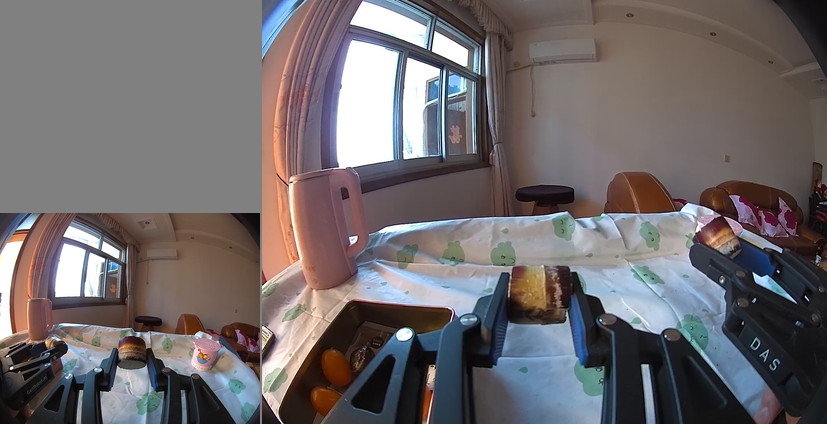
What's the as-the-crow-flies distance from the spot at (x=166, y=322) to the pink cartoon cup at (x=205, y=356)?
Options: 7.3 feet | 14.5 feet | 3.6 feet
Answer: 7.3 feet
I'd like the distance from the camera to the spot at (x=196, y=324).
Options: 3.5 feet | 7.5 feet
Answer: 3.5 feet
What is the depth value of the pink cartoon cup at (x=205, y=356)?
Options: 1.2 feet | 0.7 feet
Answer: 0.7 feet
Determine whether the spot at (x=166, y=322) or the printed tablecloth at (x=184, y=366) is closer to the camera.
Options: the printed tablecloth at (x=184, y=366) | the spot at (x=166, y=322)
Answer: the printed tablecloth at (x=184, y=366)
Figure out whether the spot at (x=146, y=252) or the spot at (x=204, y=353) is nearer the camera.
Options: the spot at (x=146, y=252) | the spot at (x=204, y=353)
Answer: the spot at (x=204, y=353)
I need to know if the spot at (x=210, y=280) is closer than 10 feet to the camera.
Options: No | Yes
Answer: Yes
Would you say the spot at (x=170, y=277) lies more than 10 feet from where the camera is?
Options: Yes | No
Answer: No
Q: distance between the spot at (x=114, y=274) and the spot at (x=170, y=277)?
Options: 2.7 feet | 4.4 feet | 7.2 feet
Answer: 4.4 feet
